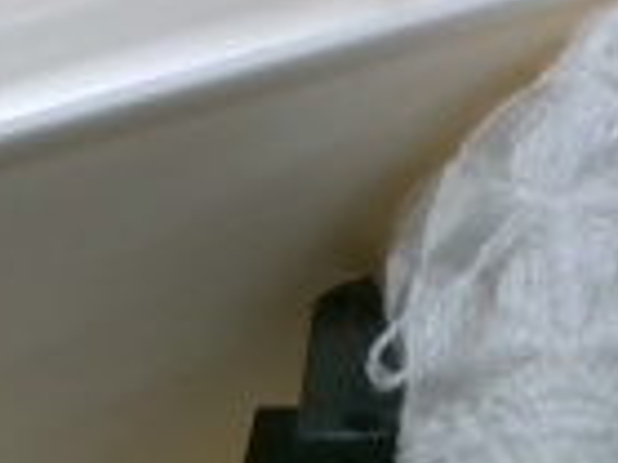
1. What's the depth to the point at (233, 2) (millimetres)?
~286mm
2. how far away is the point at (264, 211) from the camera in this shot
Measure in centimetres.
~9.2cm
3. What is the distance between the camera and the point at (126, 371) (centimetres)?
~10.4cm
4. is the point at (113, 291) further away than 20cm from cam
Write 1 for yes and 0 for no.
0
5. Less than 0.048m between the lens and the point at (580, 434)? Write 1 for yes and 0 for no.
0
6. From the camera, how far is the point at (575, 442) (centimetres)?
~6.3cm
